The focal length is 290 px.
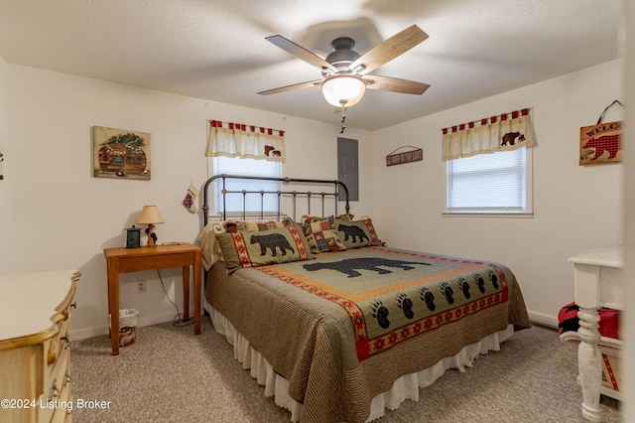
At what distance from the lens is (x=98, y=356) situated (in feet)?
7.45

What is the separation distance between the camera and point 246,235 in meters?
2.63

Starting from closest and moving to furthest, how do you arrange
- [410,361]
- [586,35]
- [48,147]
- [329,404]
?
1. [329,404]
2. [410,361]
3. [586,35]
4. [48,147]

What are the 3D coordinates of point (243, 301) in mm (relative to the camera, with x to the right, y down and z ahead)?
(-539, 655, 2143)

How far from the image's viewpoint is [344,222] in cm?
356

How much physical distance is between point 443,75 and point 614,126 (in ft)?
4.64

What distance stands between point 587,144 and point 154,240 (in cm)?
400

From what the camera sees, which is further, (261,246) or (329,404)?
(261,246)

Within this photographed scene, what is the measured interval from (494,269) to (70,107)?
12.5 feet

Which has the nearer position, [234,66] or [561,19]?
[561,19]

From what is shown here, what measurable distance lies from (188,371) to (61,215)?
176cm

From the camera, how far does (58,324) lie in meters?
0.89

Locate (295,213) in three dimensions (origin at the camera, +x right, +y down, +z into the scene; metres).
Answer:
(-0.29, 0.03, 3.82)

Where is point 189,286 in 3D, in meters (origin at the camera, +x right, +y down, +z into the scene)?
(-1.30, 0.76, 2.96)

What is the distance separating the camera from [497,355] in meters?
2.25

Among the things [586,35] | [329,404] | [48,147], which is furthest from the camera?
[48,147]

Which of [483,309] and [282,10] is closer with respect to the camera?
[282,10]

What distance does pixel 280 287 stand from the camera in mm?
1910

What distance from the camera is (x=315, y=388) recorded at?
1327 millimetres

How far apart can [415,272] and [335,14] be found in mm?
1820

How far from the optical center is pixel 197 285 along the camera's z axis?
2615mm

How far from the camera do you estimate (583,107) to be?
2562 millimetres

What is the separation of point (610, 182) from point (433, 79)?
5.56 ft
